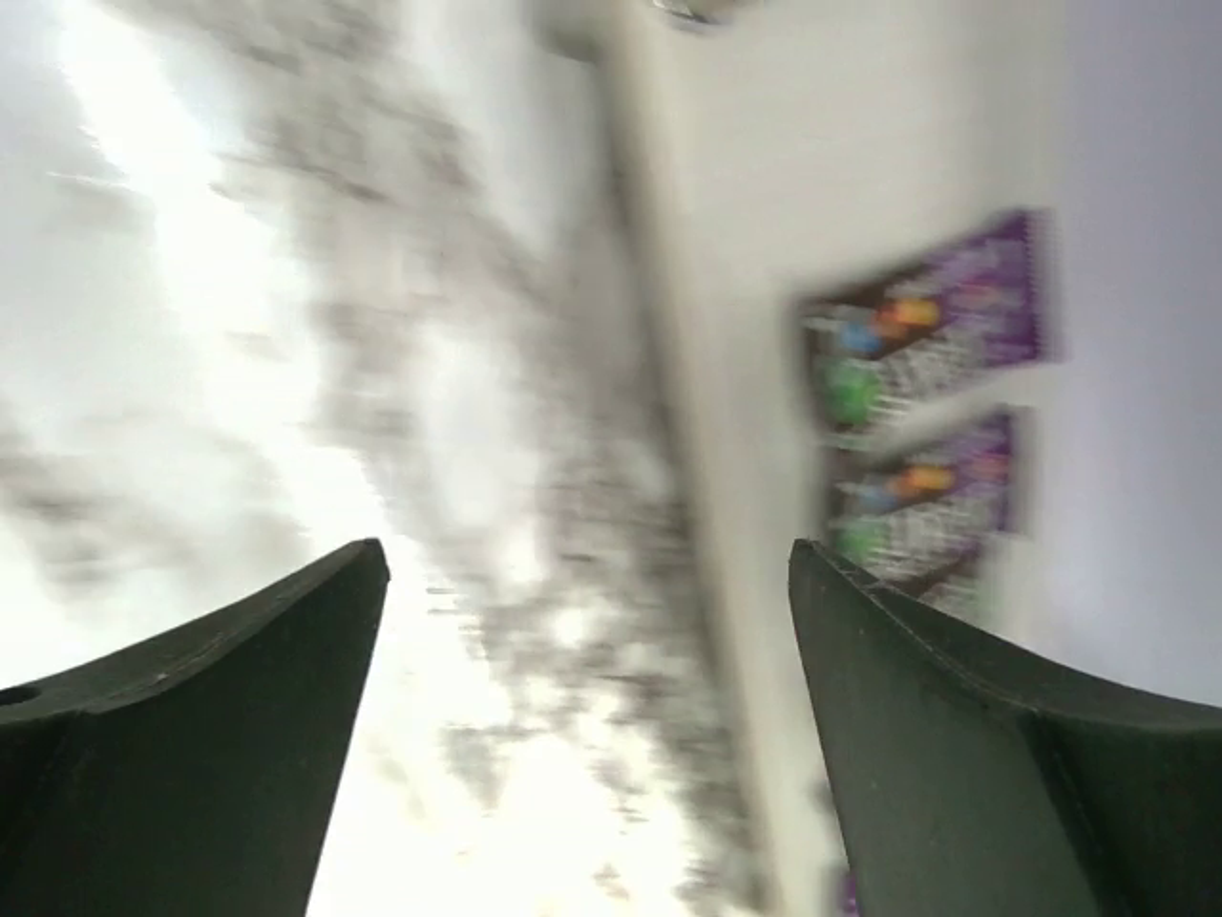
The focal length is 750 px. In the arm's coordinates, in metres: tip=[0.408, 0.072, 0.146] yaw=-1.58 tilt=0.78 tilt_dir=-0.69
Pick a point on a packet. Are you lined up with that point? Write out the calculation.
Packet: pixel (898, 339)
Spot straight below the gripper: (398, 430)
Error right in the image ≈ 0.163 m
Error up in the image ≈ 0.027 m
Image right, in the arm's axes = (cos(yaw), sin(yaw)) = (cos(-1.58), sin(-1.58)) = (-0.009, -1.000)
Image up, in the arm's axes = (-sin(yaw), cos(yaw)) = (1.000, -0.009)
Move = error right · image right + error up · image up = 0.163 · (-0.009, -1.000) + 0.027 · (1.000, -0.009) = (0.026, -0.163) m
Target = tip + move = (0.408, 0.072) + (0.026, -0.163) = (0.434, -0.091) m
Length of the move = √(0.026² + (-0.163)²) = 0.165 m
Lined up (within 0.02 m)? 0.165 ≥ 0.02, so no
